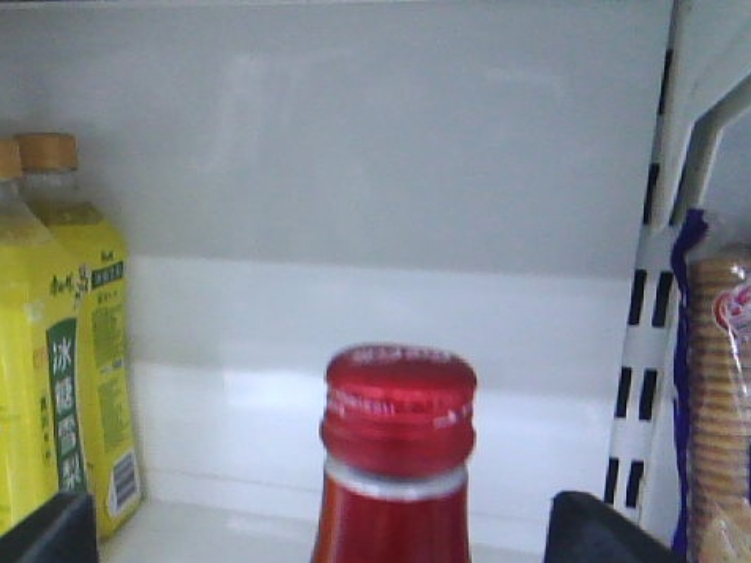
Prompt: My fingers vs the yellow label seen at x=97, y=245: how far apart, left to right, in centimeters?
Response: Close to 11.6 centimeters left.

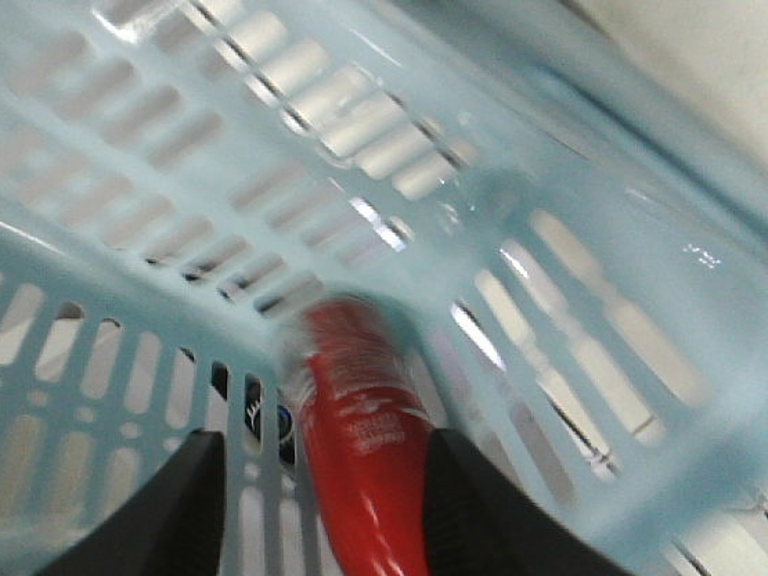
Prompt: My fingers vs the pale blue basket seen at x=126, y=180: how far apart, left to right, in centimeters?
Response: Close to 8.3 centimeters left.

